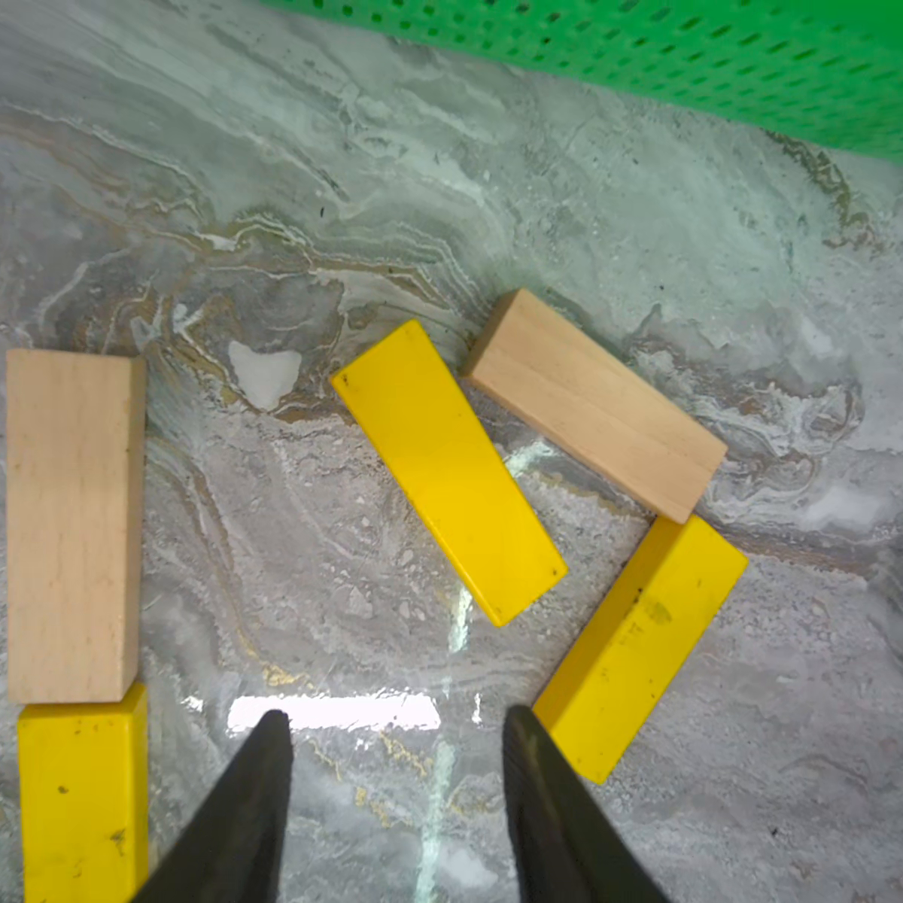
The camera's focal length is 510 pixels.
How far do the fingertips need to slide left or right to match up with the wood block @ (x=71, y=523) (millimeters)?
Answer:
Estimate: 86 millimeters left.
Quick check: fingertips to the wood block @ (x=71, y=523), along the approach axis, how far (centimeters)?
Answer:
Close to 5 centimeters.
